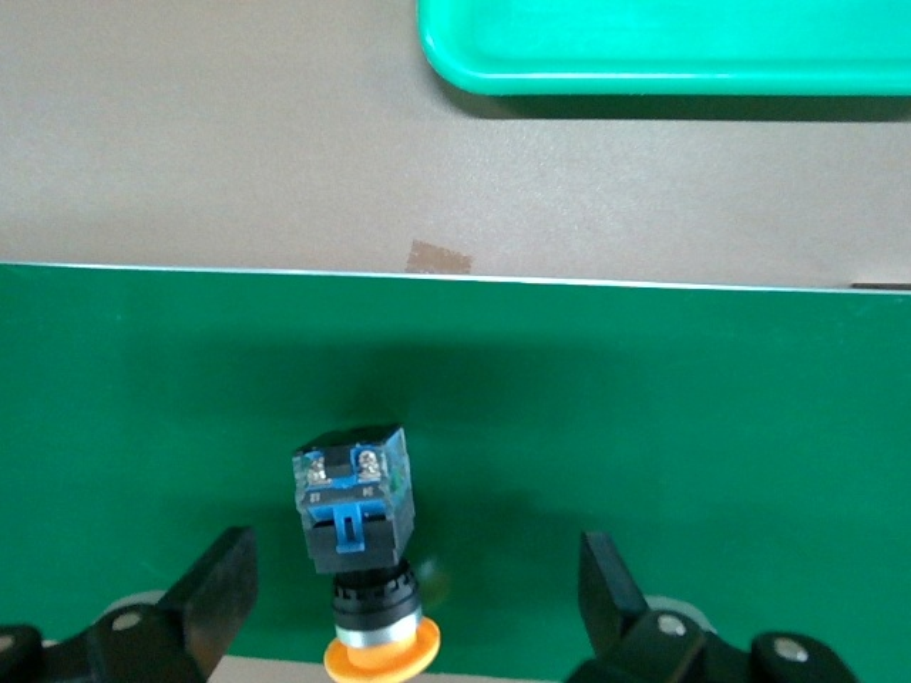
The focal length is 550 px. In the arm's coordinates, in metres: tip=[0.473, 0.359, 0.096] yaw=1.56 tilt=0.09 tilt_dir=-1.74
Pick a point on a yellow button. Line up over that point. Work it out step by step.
Yellow button: pixel (356, 541)
Spot straight below the gripper: (437, 500)
Error right in the picture: about -0.019 m
Error up in the picture: about 0.003 m
Picture right, in the arm's axes = (cos(yaw), sin(yaw)) = (cos(1.56), sin(1.56)) = (0.011, 1.000)
Picture up, in the arm's axes = (-sin(yaw), cos(yaw)) = (-1.000, 0.011)
Move = error right * picture right + error up * picture up = -0.019 * (0.011, 1.000) + 0.003 * (-1.000, 0.011) = (-0.003, -0.019) m
New position = tip + move = (0.473, 0.359) + (-0.003, -0.019) = (0.470, 0.340) m
Length of the move = sqrt((-0.003)^2 + (-0.019)^2) = 0.019 m
Lined up before the move (within 0.02 m)? 0.019 < 0.02, so yes
